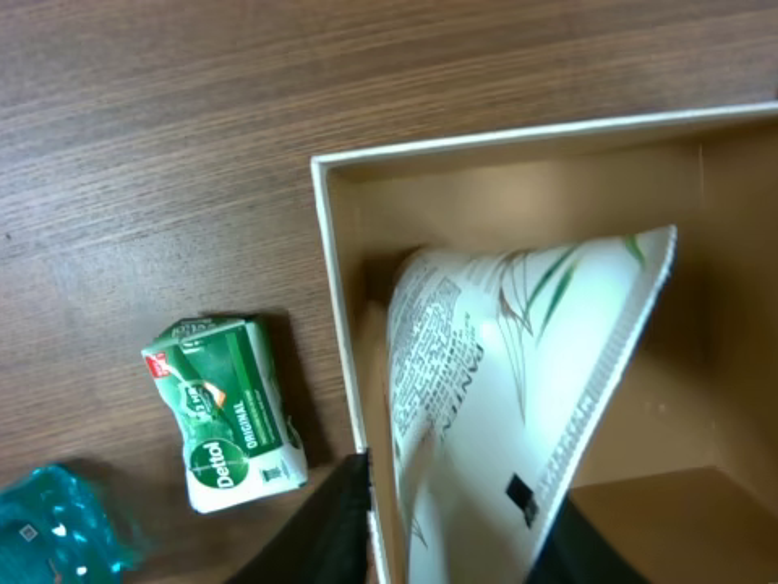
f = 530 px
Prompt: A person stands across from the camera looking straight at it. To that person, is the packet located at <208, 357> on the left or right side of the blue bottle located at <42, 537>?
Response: left

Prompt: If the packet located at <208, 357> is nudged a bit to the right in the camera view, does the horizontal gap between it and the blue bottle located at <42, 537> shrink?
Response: no

